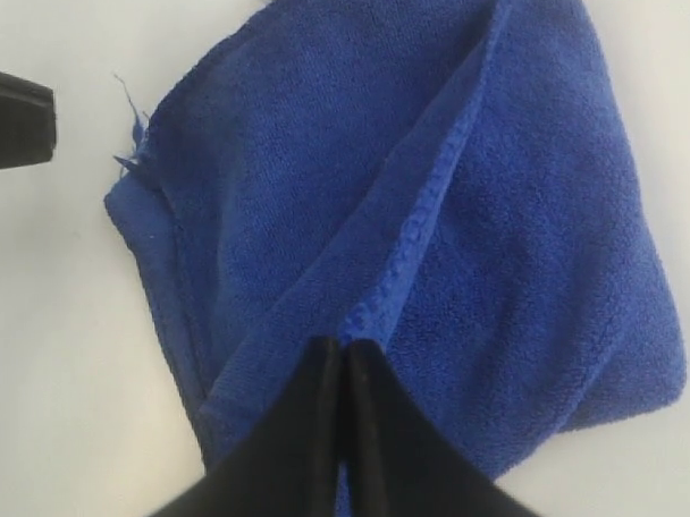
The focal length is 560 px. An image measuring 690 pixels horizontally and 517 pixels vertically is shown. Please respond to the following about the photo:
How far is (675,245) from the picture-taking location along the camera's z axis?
181 mm

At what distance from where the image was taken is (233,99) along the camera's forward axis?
0.190 meters

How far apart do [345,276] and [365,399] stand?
0.246ft

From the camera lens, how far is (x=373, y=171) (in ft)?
0.590

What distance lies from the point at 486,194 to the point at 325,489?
123mm

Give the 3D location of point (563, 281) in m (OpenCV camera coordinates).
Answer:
(0.063, 0.007, 0.162)

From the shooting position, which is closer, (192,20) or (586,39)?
(586,39)

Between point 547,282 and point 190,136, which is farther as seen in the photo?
point 190,136

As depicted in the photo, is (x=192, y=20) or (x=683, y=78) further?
(x=192, y=20)

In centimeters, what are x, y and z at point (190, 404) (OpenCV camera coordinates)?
(-5.7, 5.3, 20.9)

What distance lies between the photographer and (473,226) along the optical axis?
17.4cm

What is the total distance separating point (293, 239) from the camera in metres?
0.184

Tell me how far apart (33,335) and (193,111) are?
124 mm

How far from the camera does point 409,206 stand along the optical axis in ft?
0.548

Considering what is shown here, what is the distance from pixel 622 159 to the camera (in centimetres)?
16.4

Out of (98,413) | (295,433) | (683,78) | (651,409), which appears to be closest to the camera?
(295,433)

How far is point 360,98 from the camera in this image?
180mm

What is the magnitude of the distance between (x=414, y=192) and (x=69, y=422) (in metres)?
0.172

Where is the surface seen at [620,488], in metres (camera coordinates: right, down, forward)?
(0.085, 0.070, 0.177)

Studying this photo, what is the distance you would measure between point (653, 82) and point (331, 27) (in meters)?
0.109

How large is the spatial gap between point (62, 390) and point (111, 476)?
41 mm

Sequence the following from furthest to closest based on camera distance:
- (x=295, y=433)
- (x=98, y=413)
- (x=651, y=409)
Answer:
(x=98, y=413) > (x=651, y=409) > (x=295, y=433)

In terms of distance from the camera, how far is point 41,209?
0.250 m
